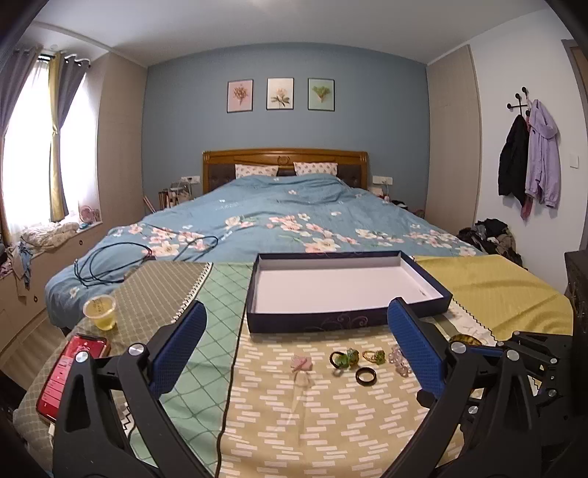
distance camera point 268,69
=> 6.7 feet
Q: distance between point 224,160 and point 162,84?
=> 4.8 feet
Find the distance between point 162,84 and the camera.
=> 6.6 feet
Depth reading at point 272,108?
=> 7.2 feet
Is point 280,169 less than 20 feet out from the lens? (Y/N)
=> Y
